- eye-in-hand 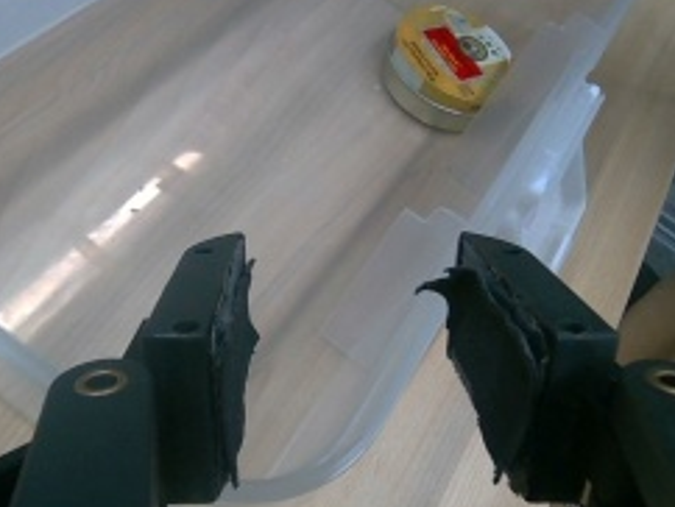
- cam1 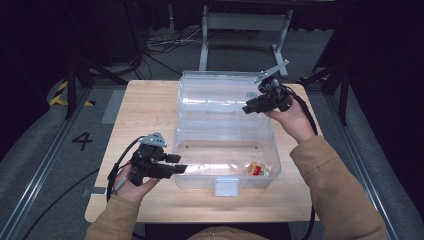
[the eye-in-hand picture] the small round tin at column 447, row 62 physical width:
6 centimetres
